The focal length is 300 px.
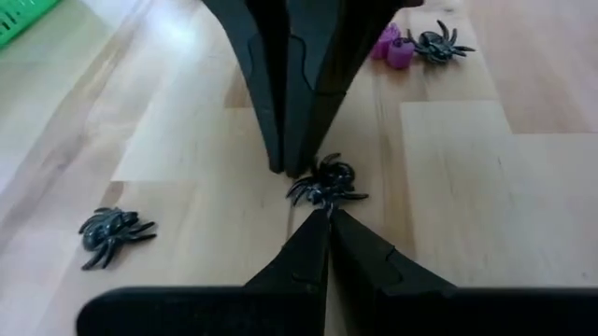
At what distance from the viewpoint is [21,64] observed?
204 mm

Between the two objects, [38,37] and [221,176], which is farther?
[38,37]

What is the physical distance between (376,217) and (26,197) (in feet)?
0.516

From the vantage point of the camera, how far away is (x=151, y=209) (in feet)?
0.413

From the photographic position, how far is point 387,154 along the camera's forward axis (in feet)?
0.410

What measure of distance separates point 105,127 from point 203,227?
0.089 m

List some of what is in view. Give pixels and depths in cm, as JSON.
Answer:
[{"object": "black spider", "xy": [326, 183], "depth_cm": 12.0}]

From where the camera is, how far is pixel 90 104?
170mm

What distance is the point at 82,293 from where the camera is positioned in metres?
0.110

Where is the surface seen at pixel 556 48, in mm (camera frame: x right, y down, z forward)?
(124, -60, 146)

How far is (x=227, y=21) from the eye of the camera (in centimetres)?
10.4

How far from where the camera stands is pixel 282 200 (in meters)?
0.120

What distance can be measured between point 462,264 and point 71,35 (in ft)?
0.926

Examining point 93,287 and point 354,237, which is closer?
point 354,237

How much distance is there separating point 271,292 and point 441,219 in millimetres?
90

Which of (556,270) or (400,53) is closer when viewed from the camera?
(556,270)

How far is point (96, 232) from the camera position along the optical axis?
0.119 metres

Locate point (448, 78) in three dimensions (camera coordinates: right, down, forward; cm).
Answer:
(7.0, -4.4, 14.4)
